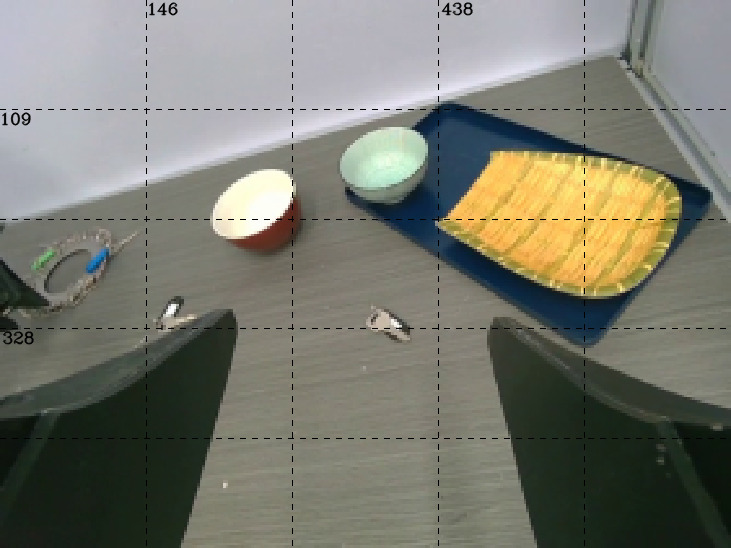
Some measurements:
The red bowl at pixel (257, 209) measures 11.5 cm across.
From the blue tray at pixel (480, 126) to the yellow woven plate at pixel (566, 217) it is 20.5 cm.
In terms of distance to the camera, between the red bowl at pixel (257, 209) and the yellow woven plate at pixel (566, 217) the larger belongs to the red bowl.
